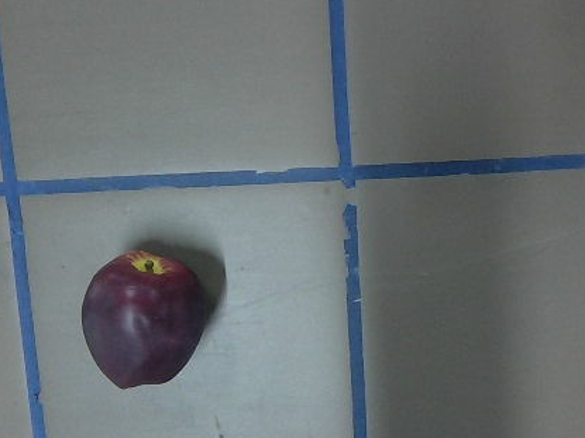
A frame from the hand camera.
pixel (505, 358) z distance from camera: 18 inches.
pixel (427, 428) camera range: 18 inches.
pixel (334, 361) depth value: 18 inches.
